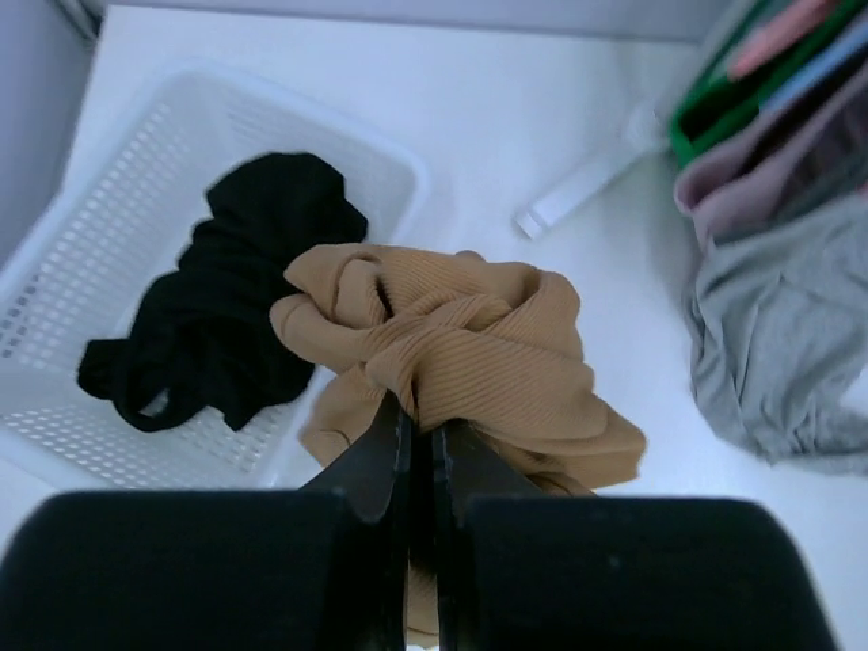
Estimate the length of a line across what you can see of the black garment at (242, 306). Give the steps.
True size: about 28.1 cm
Edges: (145, 430), (342, 180)
Apparent size = sqrt((342 - 145)^2 + (430 - 180)^2) = 318 px
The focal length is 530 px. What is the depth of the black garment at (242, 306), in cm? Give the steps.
Depth = focal length * true size / apparent size = 530 * 28.1 / 318 = 46.8 cm
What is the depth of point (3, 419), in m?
0.386
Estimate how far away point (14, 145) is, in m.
0.527
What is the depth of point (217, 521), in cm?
3.4
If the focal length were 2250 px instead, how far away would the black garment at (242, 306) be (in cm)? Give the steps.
Depth = focal length * true size / apparent size = 2250 * 28.1 / 318 = 198.8 cm
